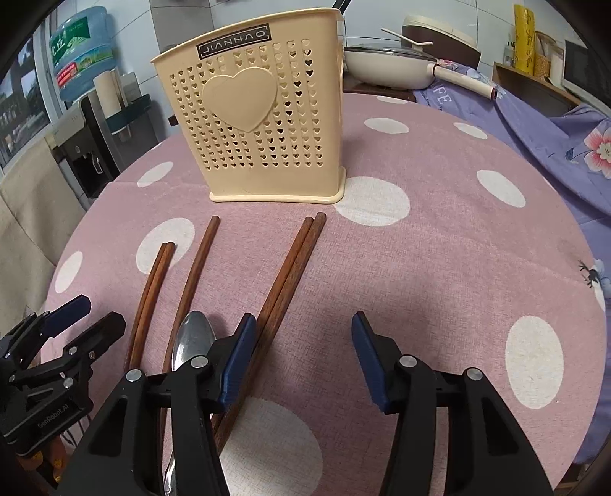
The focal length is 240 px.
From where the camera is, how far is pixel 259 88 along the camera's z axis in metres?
0.12

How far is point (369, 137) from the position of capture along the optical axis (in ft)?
0.91

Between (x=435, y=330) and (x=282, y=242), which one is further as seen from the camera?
(x=282, y=242)

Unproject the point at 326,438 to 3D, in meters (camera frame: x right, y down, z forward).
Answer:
(0.010, 0.089, 0.090)

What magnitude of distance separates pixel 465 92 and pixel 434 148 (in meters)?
0.39

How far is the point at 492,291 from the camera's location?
0.410ft

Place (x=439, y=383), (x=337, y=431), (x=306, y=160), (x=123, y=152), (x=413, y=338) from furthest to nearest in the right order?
1. (x=123, y=152)
2. (x=306, y=160)
3. (x=413, y=338)
4. (x=337, y=431)
5. (x=439, y=383)

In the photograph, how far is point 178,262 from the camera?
0.569 ft

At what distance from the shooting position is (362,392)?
0.339 feet

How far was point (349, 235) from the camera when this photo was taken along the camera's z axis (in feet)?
0.56

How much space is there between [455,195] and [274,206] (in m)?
0.17

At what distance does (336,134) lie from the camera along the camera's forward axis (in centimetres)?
15.0

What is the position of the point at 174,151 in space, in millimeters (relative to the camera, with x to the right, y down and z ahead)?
(-235, -189, 343)

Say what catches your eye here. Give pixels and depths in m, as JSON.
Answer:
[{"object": "lidded pan", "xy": [390, 64], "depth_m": 0.417}]

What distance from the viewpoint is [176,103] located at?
135 mm

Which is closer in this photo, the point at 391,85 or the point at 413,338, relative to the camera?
the point at 413,338

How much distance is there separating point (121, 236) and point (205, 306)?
0.558ft

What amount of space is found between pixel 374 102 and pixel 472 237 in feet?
1.29
